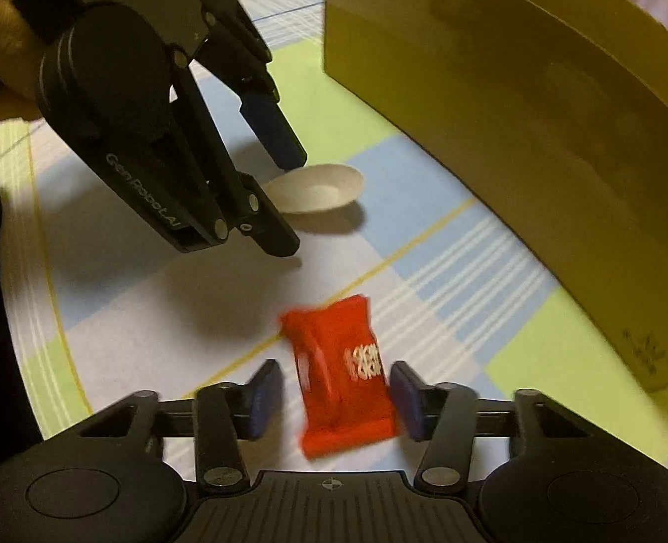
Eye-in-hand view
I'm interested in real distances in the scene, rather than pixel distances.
Between the point at (632, 126) and the point at (393, 255), the distance is 13.6 centimetres.
The point at (142, 287) sits 17.7 centimetres from the camera.
The point at (393, 255) and the point at (632, 126) differ in depth, and the closer of them is the point at (632, 126).
In the depth comparison of the point at (440, 396) and the point at (70, 259), the closer one is the point at (440, 396).
The distance of the point at (440, 396) from the point at (318, 239) is about 12.0 centimetres.
The point at (318, 239) sits 19.5 centimetres from the camera.
The distance from the point at (70, 259) to the point at (545, 216) is 27.5 centimetres.
Looking through the camera, the point at (545, 216) is about 17.3 centimetres away.
